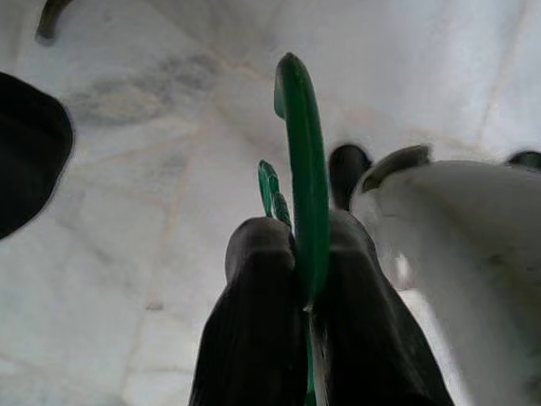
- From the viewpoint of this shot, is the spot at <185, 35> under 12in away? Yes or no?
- no
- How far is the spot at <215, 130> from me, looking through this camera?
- That's 23.9in.
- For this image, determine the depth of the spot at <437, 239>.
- Depth: 6.4in.
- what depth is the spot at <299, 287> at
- About 2.6in from the camera.
